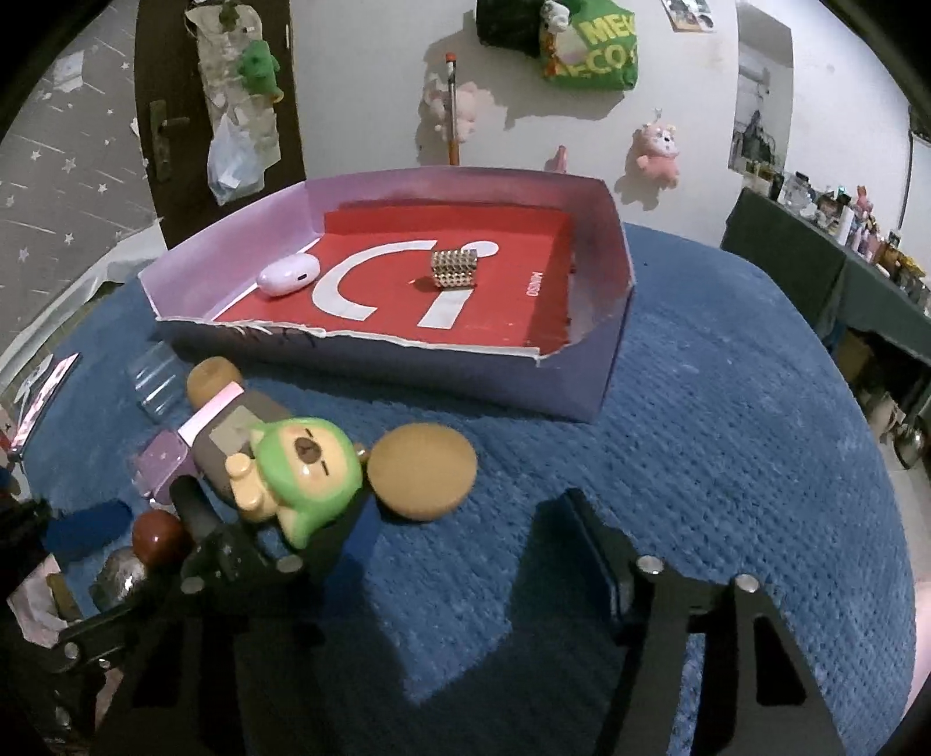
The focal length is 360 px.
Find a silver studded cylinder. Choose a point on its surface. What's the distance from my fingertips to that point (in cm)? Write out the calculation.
Where the fingertips would meet: at (469, 502), depth ≈ 12.9 cm
Silver studded cylinder: at (454, 268), depth ≈ 22.8 cm
Ahead = object depth - fingertip depth = 22.8 - 12.9 = 9.9 cm
Right of the fingertips ≈ -0.9 cm
Down from the fingertips ≈ -12.7 cm
Straight-line distance = √(ahead² + right² + down²) = √(9.9² + (-0.9)² + (-12.7)²) = 16.1 cm
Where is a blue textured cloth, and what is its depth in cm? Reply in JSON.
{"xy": [728, 450], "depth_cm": 13.5}
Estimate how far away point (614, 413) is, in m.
0.154
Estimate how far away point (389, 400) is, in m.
0.163
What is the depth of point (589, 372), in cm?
12.9
